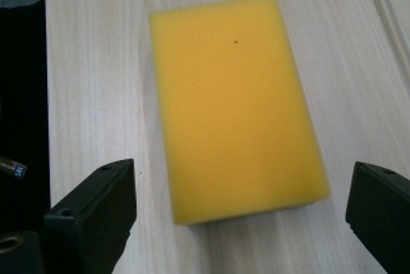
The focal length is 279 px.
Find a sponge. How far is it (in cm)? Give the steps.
Location: (234, 108)
Endpoints: (161, 120), (304, 99)
Span in pixels = √((304 − 161)² + (120 − 99)²) = 145 px
Real span ≈ 6.9 cm
Distance from the camera = focal length × real span ÷ span in pixels = 279 × 6.9 ÷ 145 = 13.3 cm
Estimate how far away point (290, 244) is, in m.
0.147
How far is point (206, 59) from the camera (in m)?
0.139
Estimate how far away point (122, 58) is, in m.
0.180
